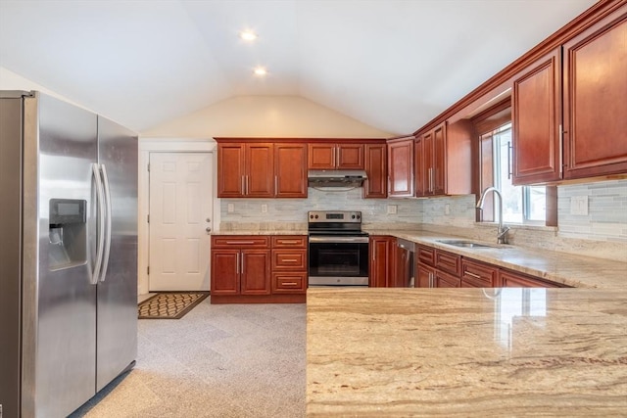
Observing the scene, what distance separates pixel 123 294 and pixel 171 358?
2.28 feet

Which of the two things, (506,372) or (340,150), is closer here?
(506,372)

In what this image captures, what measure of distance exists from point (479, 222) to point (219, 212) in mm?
3242

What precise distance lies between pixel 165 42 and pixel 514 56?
2806 millimetres

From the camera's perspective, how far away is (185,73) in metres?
3.52

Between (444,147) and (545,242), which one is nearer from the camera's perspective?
(545,242)

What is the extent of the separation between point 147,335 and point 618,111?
361 centimetres

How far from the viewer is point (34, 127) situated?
1493 millimetres

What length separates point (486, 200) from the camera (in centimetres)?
319

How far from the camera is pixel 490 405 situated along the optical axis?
449 millimetres

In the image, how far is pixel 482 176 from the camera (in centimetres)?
321

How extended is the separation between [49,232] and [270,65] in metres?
2.79

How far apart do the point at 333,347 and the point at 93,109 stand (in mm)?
3946

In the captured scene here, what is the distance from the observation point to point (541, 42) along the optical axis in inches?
73.0

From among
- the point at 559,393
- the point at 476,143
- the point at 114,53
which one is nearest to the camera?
the point at 559,393

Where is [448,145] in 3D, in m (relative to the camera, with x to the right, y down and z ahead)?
(1.37, -0.65, 3.23)

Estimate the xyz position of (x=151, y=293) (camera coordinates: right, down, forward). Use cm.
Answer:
(-225, 117, 441)

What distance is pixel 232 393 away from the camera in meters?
2.01

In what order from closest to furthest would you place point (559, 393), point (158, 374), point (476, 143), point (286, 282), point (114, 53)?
point (559, 393) → point (158, 374) → point (114, 53) → point (476, 143) → point (286, 282)

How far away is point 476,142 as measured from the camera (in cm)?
324

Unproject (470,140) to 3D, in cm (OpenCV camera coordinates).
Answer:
(161, -70, 326)

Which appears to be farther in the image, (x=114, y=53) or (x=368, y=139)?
(x=368, y=139)

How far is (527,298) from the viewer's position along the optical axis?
3.32 feet
